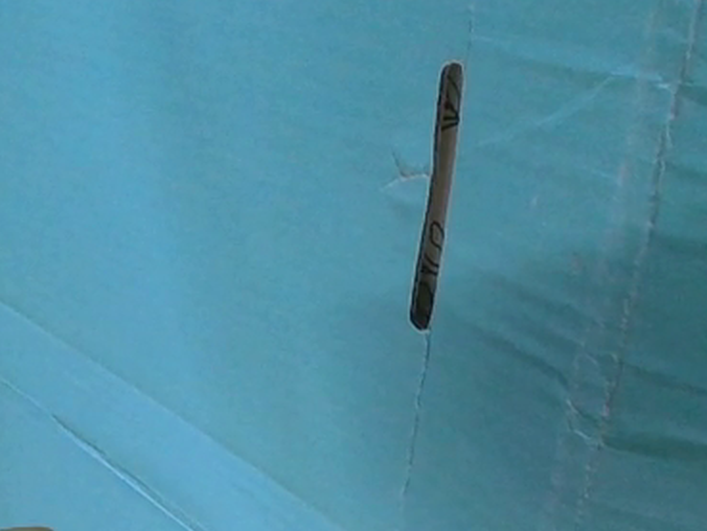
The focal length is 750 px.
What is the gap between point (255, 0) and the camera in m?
0.131

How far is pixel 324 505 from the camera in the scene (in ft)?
0.482

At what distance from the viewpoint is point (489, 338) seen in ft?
0.367

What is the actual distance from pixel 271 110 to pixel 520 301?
57 mm

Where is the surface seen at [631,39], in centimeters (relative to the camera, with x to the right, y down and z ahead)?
(3.4, -2.8, 8.8)

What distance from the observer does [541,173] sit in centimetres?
10.0

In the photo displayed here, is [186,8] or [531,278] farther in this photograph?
[186,8]

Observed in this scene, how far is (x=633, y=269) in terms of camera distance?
94 millimetres

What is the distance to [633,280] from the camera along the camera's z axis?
0.309 feet

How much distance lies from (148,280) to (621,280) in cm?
11.2

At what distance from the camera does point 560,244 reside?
101 millimetres

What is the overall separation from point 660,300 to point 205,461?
11.5 cm

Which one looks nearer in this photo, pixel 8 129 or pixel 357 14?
pixel 357 14

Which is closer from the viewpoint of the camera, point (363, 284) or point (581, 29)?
point (581, 29)

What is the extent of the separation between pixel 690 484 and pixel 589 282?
0.030 m

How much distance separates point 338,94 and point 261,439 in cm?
7.4

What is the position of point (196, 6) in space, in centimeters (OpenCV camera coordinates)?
(-2.9, -4.8, 14.1)

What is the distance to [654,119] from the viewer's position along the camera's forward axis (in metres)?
0.088

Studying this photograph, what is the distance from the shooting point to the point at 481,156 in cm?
10.6

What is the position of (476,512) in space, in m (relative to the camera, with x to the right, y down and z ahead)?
(0.020, 0.041, 0.121)

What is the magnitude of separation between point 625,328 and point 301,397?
2.71 inches

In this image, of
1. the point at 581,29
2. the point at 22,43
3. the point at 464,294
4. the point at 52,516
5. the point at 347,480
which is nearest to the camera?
the point at 581,29

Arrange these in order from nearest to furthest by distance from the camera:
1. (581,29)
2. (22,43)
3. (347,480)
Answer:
(581,29)
(347,480)
(22,43)
